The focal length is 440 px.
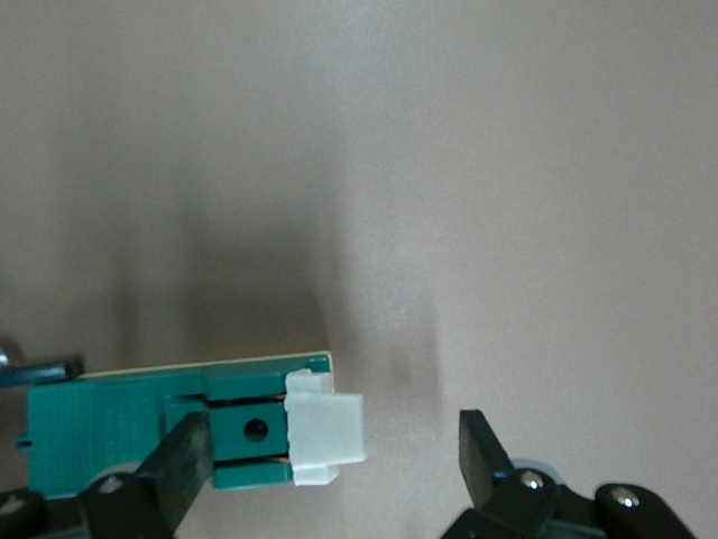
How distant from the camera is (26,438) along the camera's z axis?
16.7 centimetres

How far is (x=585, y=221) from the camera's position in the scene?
0.745ft

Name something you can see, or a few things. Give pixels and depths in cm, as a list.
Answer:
- load switch (136, 416): 16.9 cm
- white lever (324, 431): 15.1 cm

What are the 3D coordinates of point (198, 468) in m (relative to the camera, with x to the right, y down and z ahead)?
(-0.053, 0.064, 0.140)

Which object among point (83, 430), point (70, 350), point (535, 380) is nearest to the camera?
point (83, 430)

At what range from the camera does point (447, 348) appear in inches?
8.44

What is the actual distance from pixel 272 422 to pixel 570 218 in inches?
7.01

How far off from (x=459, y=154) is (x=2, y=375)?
0.22 meters

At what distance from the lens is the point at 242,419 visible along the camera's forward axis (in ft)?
0.52

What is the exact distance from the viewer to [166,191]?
207 millimetres

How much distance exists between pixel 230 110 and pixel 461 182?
12.1cm

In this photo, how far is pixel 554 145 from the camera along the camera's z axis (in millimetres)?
228

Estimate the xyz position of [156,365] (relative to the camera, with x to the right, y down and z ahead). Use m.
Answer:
(-0.095, 0.044, 0.200)

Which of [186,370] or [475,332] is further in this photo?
[475,332]

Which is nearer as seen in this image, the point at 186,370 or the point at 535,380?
the point at 186,370

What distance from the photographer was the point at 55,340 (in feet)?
0.64

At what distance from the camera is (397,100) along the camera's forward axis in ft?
0.73

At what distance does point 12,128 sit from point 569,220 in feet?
0.91
